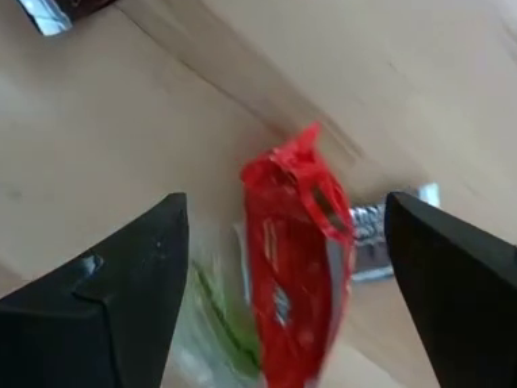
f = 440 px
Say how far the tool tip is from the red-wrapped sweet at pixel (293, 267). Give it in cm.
2.8

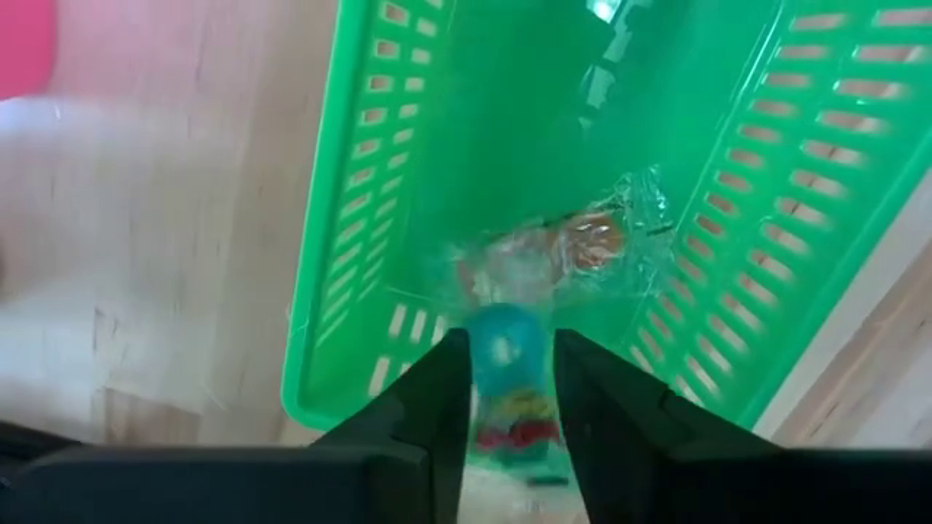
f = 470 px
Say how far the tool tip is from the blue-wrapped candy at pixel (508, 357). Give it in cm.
0.5

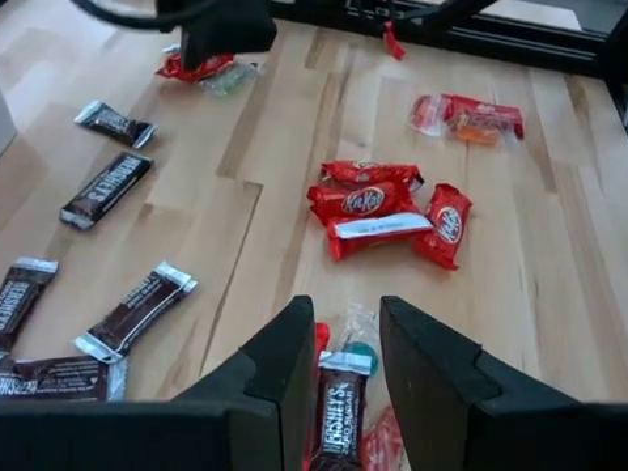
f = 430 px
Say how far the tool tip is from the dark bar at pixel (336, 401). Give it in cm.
15.1

